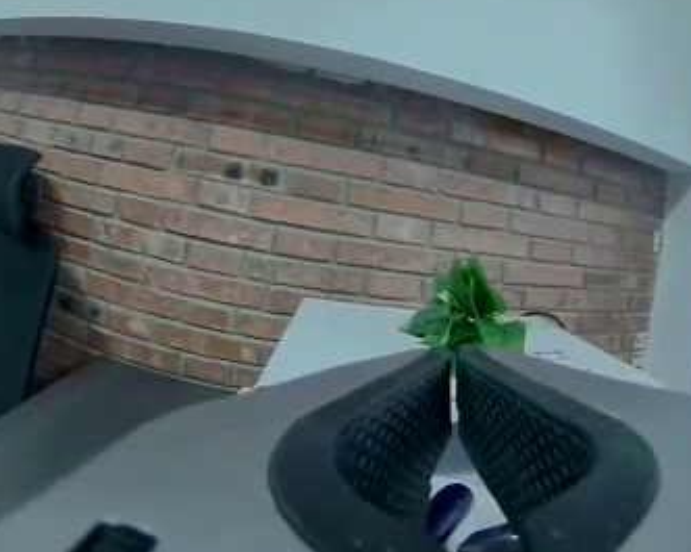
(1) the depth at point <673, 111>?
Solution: 41.8 centimetres
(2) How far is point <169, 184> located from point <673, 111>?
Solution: 119.4 centimetres
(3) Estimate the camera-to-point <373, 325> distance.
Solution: 43.7 centimetres
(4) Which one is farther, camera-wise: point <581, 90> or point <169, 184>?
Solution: Point <169, 184>
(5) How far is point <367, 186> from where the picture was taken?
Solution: 61.7 centimetres
